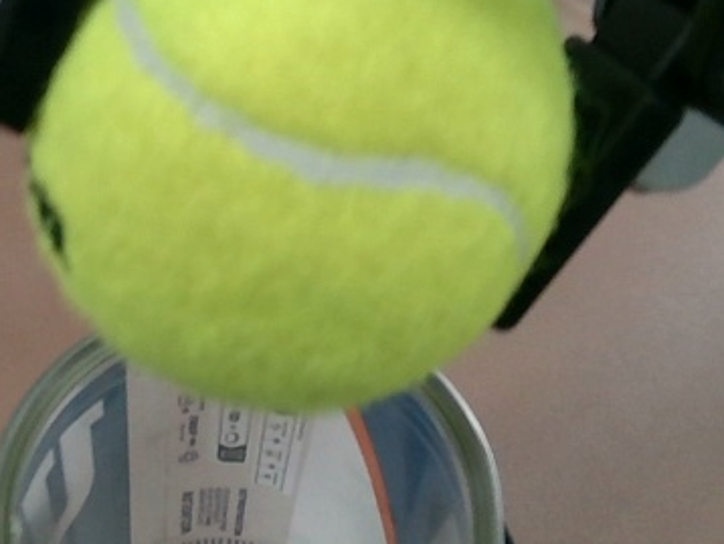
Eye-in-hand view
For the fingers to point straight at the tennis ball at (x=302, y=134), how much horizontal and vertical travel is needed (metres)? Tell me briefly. Correction is 0.011 m right and 0.081 m up.
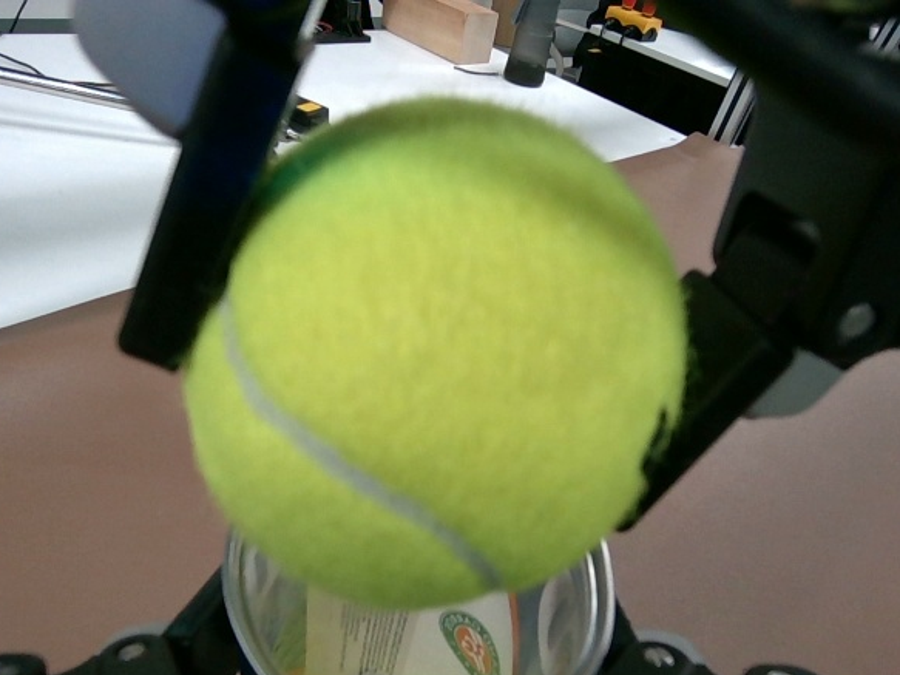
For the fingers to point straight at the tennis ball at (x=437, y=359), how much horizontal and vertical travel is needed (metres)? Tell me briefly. Correction is 0.009 m right and 0.072 m up.
